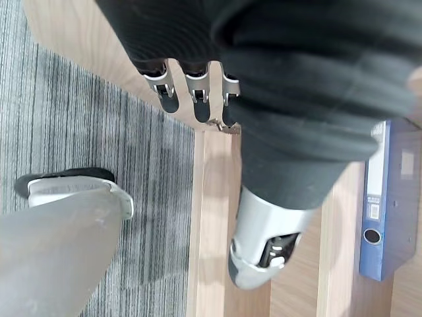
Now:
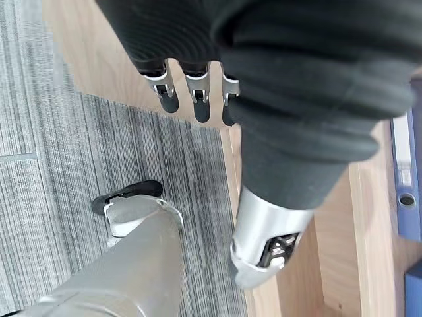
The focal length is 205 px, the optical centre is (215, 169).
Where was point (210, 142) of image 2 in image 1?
[181, 141]
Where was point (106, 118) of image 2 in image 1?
[63, 83]
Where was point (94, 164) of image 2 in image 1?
[33, 133]
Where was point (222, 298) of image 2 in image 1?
out of view
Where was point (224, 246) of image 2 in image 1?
[174, 261]
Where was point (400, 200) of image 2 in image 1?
[365, 235]
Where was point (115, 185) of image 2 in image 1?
[53, 165]
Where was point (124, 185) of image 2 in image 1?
[66, 167]
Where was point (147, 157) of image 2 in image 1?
[103, 140]
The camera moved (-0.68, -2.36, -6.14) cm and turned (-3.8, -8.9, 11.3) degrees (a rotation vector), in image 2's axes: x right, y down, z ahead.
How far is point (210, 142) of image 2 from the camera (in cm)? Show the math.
In image 1: (181, 141)
Lens distortion: small
With the camera's turn undone = (181, 141) rotated by (3.8, 8.9, -11.3) degrees = (207, 132)
Shift in y = 132 - 142 = -10 px
Pixels from centre = 132 - 169 = -37 px
Depth = (focal length * move down - pixels from centre * move ahead) / shift = (205 * (-2.36) - (-37) * (-6.14)) / (-10) = (-483.8 - 227.18) / (-10) = -710.98 / (-10) = 71.1 cm
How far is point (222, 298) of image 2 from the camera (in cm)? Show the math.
In image 1: out of view, so can't triangulate
Depth ~ 73.4 cm
